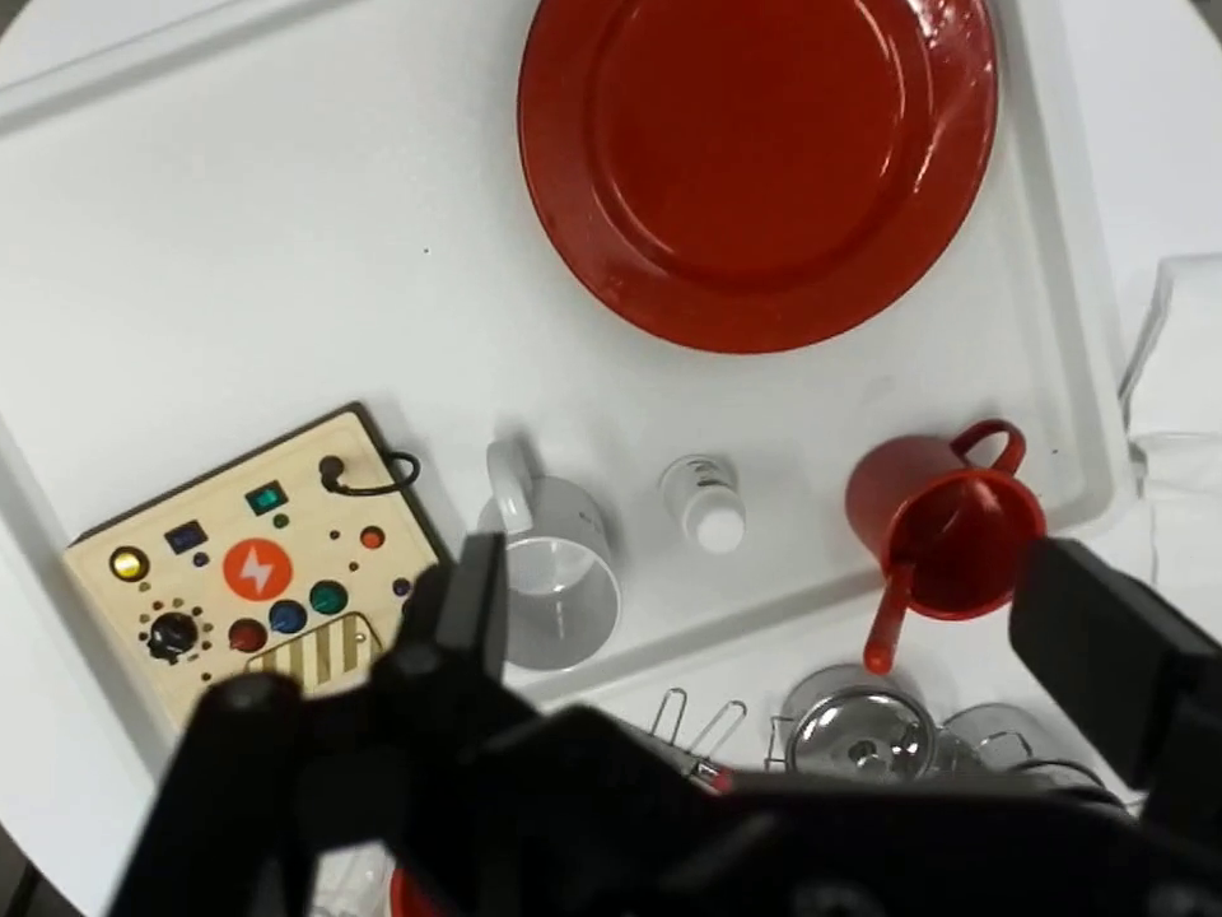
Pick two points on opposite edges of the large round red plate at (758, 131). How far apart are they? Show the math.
True span ≈ 25.2 cm
Edges: (526, 176), (982, 176)
Apparent span = 982 − 526 = 456 px
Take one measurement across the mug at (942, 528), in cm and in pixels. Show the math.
True span ≈ 10.8 cm
Edges: (924, 435), (960, 619)
Apparent span = √((960 − 924)² + (619 − 435)²) = 187 px
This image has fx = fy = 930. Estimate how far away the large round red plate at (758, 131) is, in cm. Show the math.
Distance from the camera = focal length × true span ÷ apparent span = 930 × 25.2 ÷ 456 = 51.4 cm
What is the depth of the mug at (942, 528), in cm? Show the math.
Distance from the camera = focal length × true span ÷ apparent span = 930 × 10.8 ÷ 187 = 53.7 cm
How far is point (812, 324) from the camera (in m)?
0.528
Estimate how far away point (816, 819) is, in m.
0.089
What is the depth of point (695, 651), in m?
0.597
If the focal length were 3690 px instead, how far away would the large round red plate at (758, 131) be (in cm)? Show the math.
Distance from the camera = focal length × true span ÷ apparent span = 3690 × 25.2 ÷ 456 = 203.9 cm
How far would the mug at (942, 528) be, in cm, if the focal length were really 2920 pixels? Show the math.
Distance from the camera = focal length × true span ÷ apparent span = 2920 × 10.8 ÷ 187 = 168.6 cm
